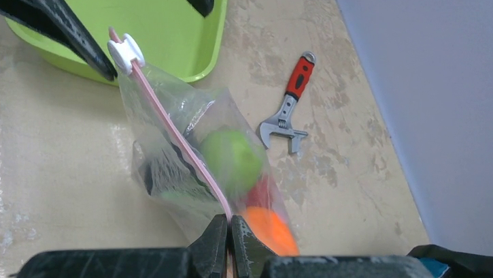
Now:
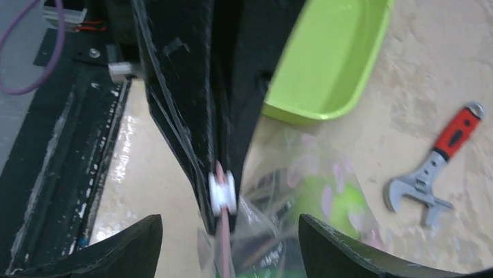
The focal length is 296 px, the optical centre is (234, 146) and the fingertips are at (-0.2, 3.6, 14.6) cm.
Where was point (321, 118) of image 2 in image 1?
[194, 79]
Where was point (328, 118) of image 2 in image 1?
[199, 78]
